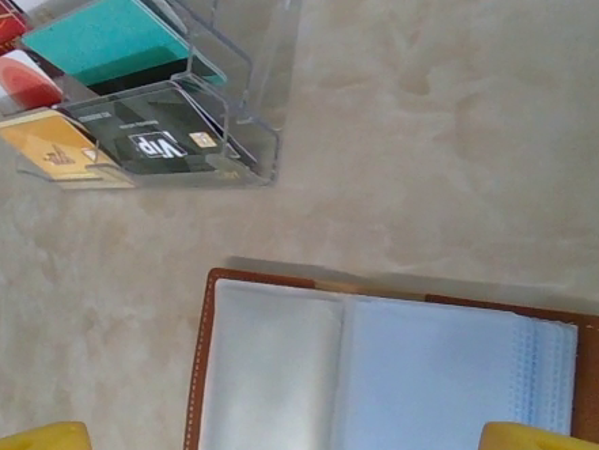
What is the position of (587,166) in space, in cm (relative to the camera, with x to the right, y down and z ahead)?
(8.2, -1.6, 15.4)

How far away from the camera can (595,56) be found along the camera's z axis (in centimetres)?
15.7

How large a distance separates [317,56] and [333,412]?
0.467 feet

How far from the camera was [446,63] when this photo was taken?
7.39 inches

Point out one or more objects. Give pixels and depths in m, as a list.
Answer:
- card holder (419, 431): 0.160 m

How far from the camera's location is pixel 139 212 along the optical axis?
0.961ft

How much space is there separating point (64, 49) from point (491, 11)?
0.573 feet

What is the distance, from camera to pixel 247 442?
0.667 ft

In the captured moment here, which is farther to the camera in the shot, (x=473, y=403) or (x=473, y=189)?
(x=473, y=189)

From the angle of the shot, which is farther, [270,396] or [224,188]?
[224,188]

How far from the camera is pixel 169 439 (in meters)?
0.25

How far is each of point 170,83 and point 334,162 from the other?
2.73 inches

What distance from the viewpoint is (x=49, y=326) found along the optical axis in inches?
13.36

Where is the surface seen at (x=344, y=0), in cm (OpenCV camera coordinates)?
(1.8, -9.1, 22.2)

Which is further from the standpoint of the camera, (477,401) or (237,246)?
(237,246)

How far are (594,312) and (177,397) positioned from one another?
18.2cm

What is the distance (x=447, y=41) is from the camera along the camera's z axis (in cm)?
18.9

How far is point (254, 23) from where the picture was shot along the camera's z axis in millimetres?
255
